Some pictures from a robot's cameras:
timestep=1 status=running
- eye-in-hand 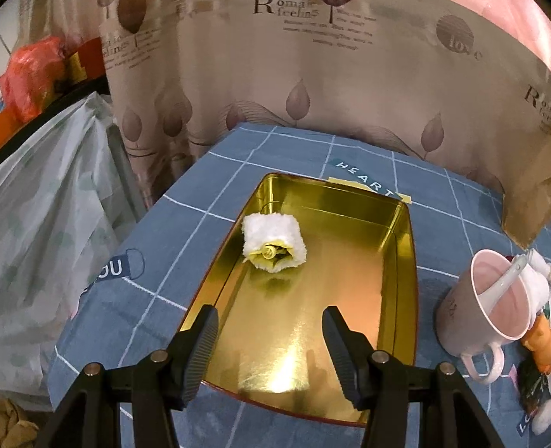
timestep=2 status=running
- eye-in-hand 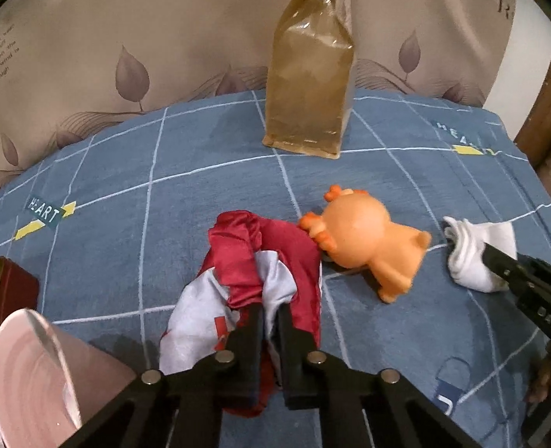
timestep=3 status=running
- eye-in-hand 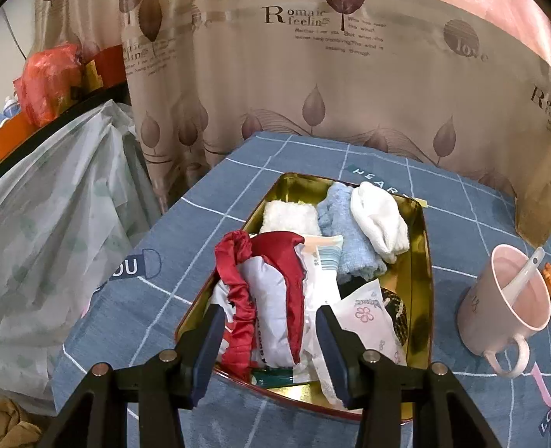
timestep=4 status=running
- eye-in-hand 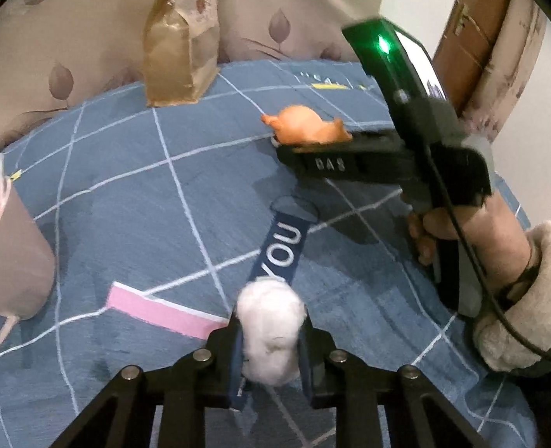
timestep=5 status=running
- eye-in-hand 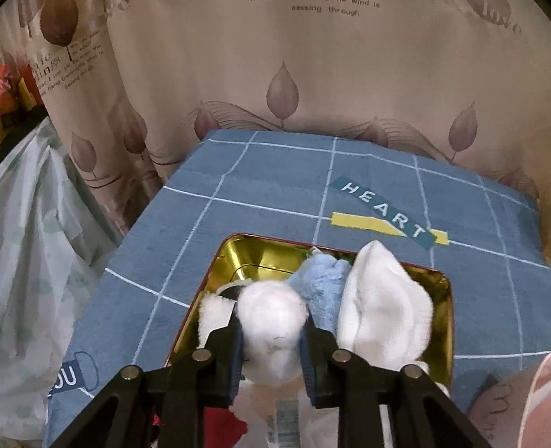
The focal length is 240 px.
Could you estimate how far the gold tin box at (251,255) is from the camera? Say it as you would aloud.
eighteen centimetres

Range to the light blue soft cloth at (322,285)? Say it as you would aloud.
fourteen centimetres

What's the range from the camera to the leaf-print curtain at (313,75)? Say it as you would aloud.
twenty-eight centimetres

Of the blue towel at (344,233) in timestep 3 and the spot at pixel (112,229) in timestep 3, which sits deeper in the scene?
the spot at pixel (112,229) in timestep 3

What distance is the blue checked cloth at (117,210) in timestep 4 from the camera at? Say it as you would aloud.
seventeen centimetres

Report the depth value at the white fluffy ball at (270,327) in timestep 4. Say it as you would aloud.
nine centimetres

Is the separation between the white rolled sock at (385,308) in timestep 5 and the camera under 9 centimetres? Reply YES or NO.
NO

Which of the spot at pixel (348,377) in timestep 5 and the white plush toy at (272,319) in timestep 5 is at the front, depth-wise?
the spot at pixel (348,377) in timestep 5

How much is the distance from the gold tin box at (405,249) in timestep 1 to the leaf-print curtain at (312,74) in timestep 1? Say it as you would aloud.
thirty-six centimetres

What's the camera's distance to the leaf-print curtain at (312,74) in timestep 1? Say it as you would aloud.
thirty-nine centimetres

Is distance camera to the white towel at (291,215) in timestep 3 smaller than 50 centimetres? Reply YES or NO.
YES

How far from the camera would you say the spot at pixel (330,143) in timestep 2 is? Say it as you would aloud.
twenty-one centimetres

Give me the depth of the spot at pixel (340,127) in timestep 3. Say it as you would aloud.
forty-five centimetres

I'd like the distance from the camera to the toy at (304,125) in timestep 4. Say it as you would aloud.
twenty centimetres

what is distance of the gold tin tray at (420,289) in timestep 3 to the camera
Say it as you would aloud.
eighteen centimetres

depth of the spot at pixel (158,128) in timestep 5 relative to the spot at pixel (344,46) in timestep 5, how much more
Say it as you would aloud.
twelve centimetres

